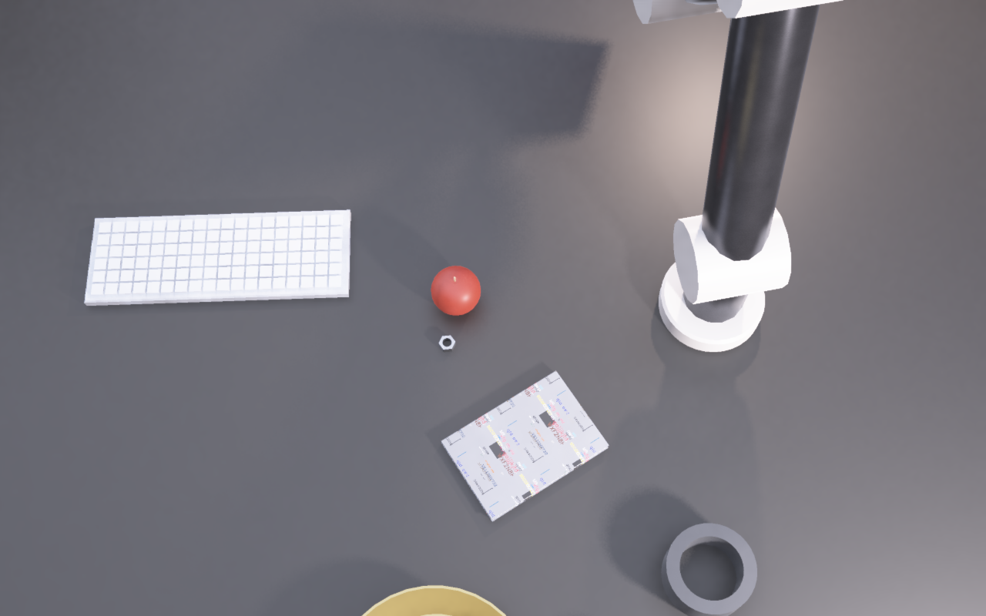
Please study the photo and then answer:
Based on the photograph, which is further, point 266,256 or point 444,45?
point 444,45

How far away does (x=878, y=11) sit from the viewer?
1.71 m

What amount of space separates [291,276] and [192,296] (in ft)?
0.45

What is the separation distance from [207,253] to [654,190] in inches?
24.88

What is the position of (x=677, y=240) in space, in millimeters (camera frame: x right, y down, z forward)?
(229, -84, 1385)

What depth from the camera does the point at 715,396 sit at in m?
1.46

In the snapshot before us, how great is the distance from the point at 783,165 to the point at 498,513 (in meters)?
0.55

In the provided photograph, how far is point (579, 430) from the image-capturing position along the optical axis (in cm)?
143.0

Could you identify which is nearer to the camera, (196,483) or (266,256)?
(196,483)

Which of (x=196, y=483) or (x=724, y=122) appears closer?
(x=724, y=122)

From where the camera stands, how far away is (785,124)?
1.15 m

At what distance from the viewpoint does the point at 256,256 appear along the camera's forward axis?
1.53 metres

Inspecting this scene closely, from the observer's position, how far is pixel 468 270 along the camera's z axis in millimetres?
1482

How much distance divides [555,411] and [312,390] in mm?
322

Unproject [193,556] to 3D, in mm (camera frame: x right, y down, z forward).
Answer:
(-372, 308, 1382)

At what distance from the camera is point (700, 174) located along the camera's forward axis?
1.59 meters

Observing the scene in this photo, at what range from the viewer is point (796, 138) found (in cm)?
161.8
